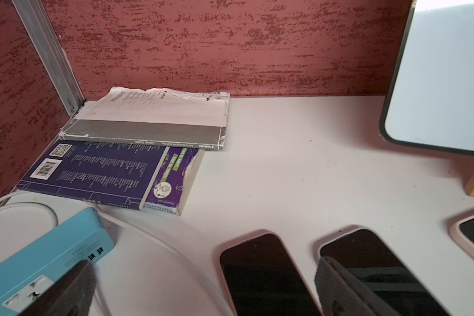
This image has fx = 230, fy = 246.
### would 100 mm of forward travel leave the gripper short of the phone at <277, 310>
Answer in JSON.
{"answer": false}

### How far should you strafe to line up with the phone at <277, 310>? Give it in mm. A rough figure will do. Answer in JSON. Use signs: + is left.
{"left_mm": -64}

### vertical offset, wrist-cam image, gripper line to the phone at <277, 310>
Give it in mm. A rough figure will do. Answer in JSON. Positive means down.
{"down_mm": 134}

